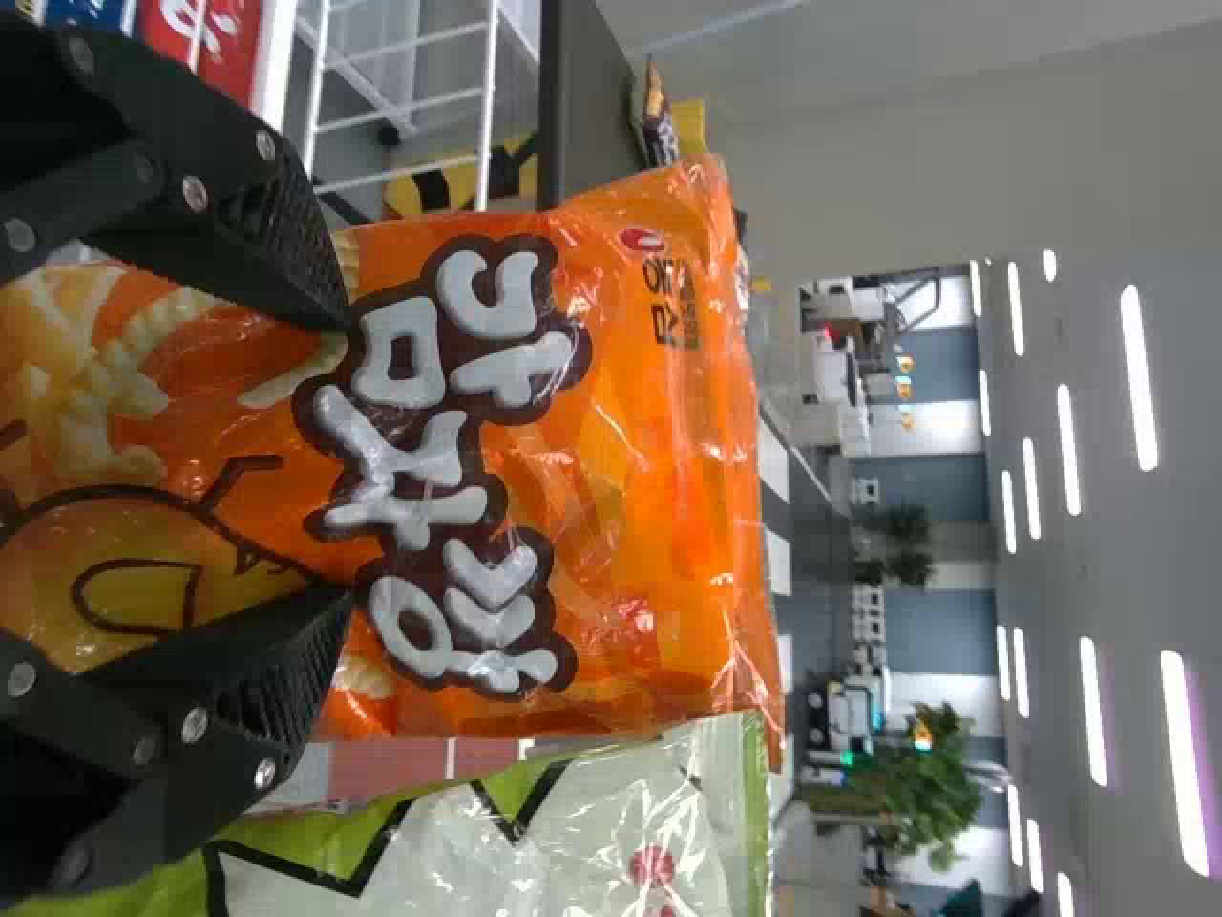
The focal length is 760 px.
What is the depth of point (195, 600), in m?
0.154
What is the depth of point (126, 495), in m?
0.153
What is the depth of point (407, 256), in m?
0.165
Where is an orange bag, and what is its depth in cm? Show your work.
Position in the image: (516, 457)
Opposite edges: (352, 231), (397, 731)
Apparent size = sqrt((397 - 352)**2 + (731 - 231)**2) = 502 px
Actual size ~ 11.1 cm
Depth = focal length * actual size / apparent size = 760 * 11.1 / 502 = 16.8 cm
